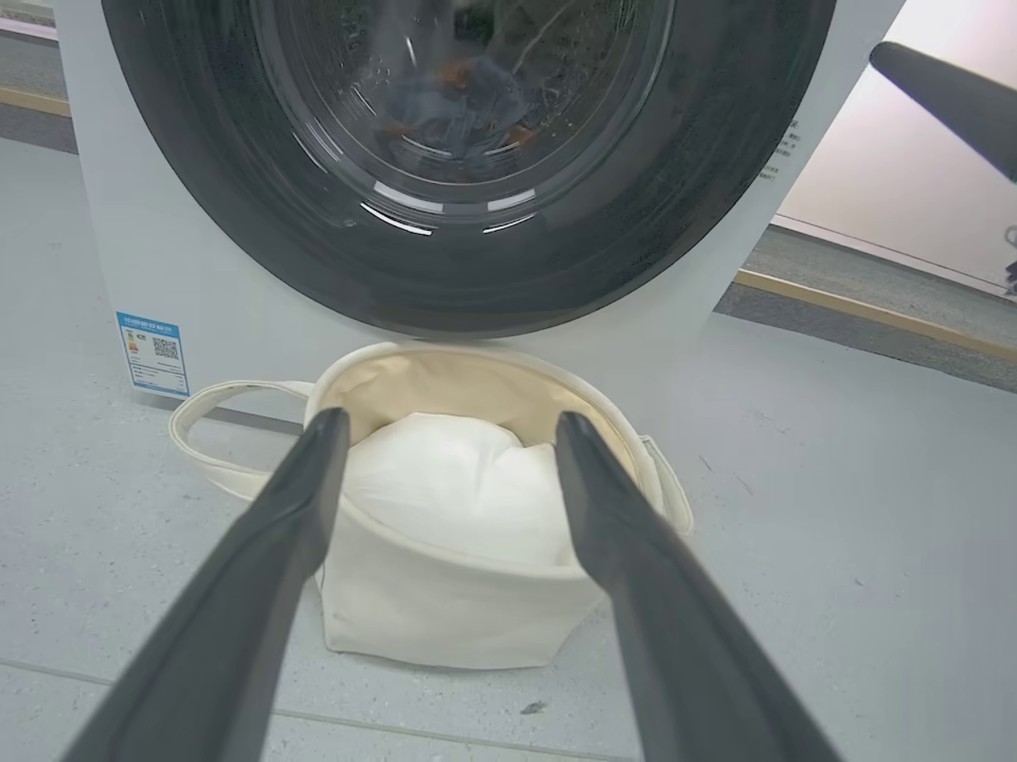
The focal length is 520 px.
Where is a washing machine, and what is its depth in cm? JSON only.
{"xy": [445, 170], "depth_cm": 52.0}
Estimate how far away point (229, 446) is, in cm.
59.6
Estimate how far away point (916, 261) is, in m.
1.457
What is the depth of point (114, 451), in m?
0.568
